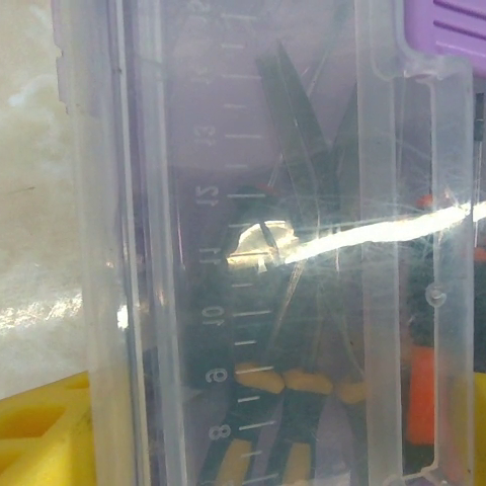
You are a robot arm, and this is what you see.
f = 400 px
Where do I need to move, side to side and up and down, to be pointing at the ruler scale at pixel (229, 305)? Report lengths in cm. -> left 1.3, then up 2.8
